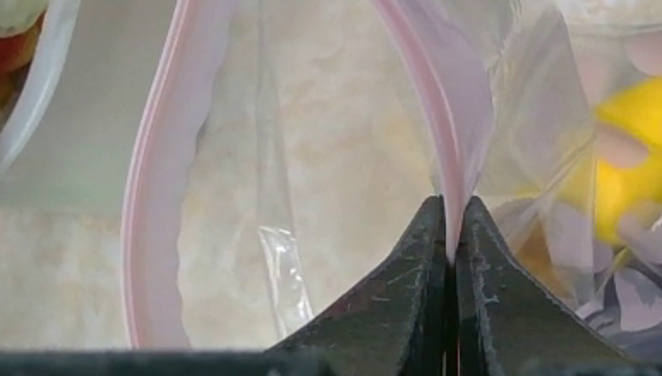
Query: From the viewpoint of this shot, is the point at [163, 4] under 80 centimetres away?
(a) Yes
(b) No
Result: a
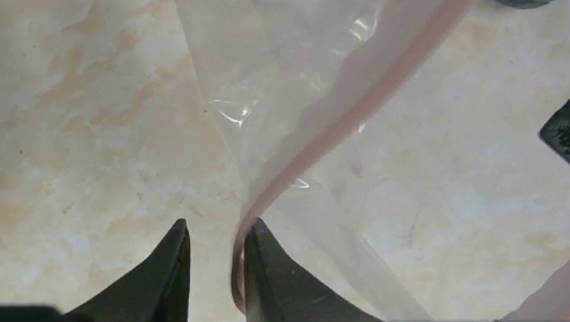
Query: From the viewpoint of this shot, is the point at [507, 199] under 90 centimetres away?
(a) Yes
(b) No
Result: a
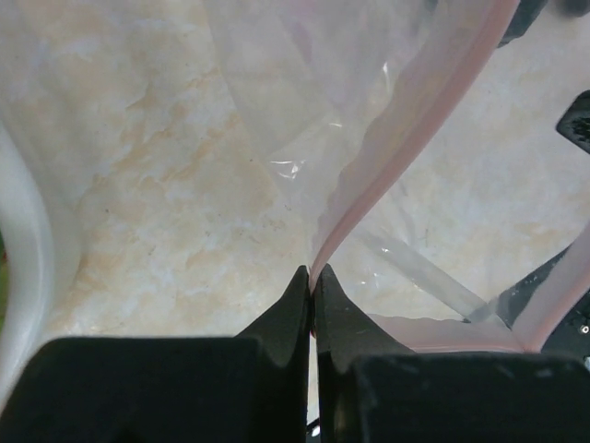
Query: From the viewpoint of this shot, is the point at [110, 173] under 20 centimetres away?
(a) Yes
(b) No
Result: b
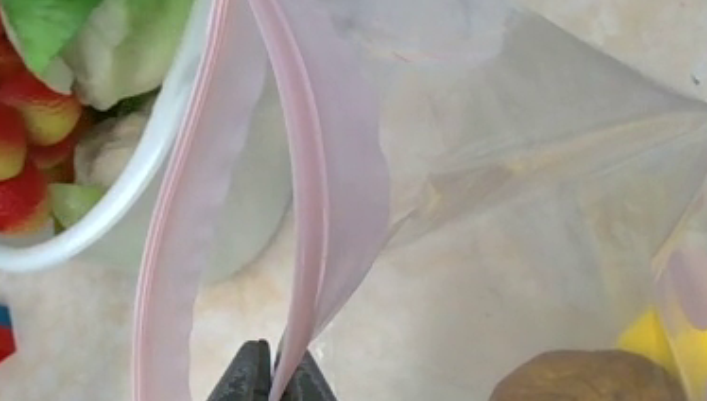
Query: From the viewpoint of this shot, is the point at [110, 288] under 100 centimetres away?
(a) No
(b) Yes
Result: b
